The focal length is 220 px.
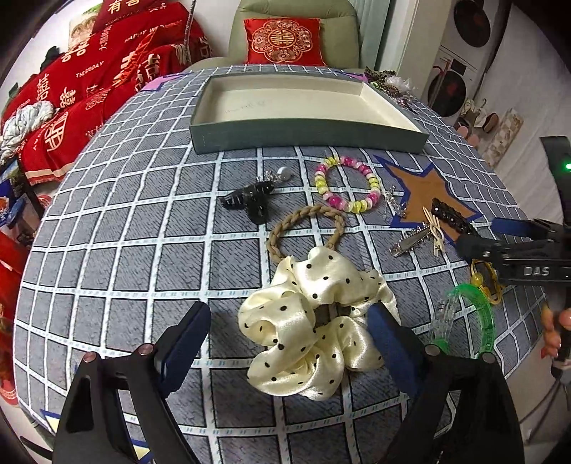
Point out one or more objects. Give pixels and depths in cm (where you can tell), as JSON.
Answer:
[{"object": "grey box", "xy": [307, 137], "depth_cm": 21.2}, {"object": "bead bracelet", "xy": [348, 186]}, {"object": "braided tie", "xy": [303, 228]}, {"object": "dotted cream scrunchie", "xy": [314, 325]}, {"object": "yellow tie", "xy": [482, 278]}, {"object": "green clip", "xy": [471, 321]}]

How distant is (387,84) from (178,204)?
0.57m

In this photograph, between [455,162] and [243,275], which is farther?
[455,162]

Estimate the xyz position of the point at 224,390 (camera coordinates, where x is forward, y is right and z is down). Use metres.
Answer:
(0.100, -0.036, 0.082)

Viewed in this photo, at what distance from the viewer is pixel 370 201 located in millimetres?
175

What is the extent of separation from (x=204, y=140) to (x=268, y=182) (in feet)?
0.29

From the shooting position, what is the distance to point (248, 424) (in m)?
0.09

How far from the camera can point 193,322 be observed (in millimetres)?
88

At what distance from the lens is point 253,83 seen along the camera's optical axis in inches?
12.10

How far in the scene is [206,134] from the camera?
0.18m

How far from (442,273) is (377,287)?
8.8 cm

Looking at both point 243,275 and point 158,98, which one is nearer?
point 243,275

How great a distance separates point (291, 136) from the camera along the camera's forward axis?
0.21 m

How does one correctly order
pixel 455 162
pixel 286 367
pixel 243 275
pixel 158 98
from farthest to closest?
1. pixel 158 98
2. pixel 455 162
3. pixel 243 275
4. pixel 286 367

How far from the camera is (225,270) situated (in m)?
0.14

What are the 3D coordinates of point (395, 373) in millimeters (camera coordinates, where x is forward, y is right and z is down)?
(70, 43, 52)

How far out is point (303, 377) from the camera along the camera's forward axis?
0.283 feet

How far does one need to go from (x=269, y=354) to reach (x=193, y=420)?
7.1 centimetres
